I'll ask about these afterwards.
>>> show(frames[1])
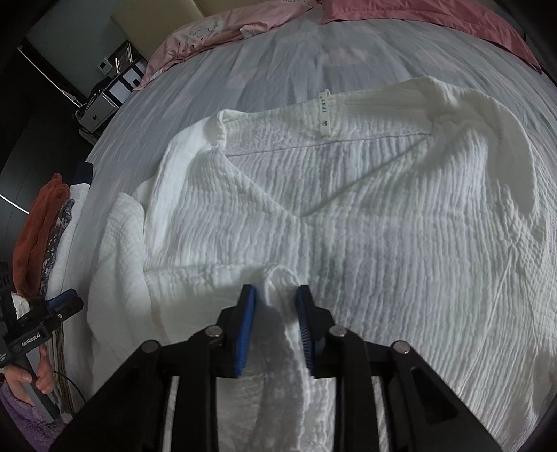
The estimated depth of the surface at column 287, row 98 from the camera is 20.7 cm.
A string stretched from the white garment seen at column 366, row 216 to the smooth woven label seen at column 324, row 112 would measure 10.5 cm.
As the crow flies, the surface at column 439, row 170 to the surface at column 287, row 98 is 17.8 cm.
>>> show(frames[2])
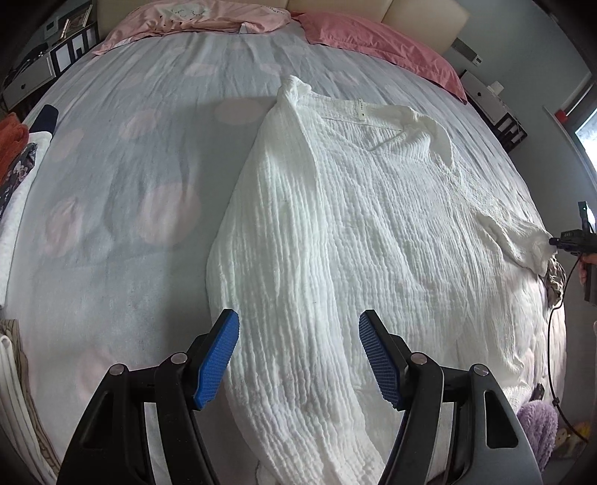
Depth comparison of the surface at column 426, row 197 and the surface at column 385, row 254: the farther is the surface at column 426, row 197.
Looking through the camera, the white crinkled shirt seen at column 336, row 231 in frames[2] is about 23.4 cm away.
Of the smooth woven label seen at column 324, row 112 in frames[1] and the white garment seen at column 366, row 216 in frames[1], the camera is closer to the white garment.
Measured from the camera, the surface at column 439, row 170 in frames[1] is 10.5 cm away.
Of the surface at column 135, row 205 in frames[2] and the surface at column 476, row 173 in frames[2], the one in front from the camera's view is the surface at column 135, row 205 in frames[2].
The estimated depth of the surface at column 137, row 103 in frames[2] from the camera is 24.5 cm.
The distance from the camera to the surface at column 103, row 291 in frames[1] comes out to 15.7 cm.
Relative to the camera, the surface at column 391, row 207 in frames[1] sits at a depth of 12.2 cm.
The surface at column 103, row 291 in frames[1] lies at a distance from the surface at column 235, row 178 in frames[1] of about 17.6 cm.
